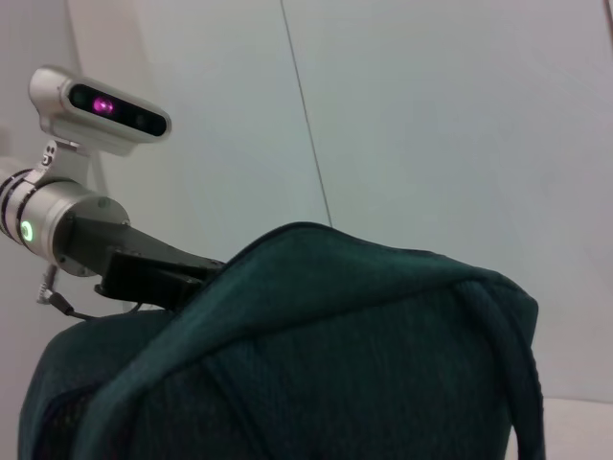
What's the length of the vector from the point at [247, 122] to the point at [580, 110]?
A: 0.318 m
B: 0.496 m
Answer:
B
Taking 1.1 m as the threshold, is the point at [247, 122] beyond it from the camera?
A: No
B: Yes
Answer:
A
Quick one: depth of the point at [551, 355]?
A: 0.576 m
B: 0.273 m
C: 1.215 m
D: 0.129 m
Answer:
A
Say the depth of the point at [580, 110].
A: 0.517 m
B: 2.085 m
C: 1.038 m
D: 0.257 m
Answer:
A
If you measured from the camera, would the point at [372, 118] or the point at [545, 275] be closer?
A: the point at [372, 118]
B: the point at [545, 275]
Answer:
B
Need the camera-distance difference: the point at [74, 64] minus the point at [233, 232].
A: 0.400 m
B: 0.588 m
C: 0.273 m
Answer:
A
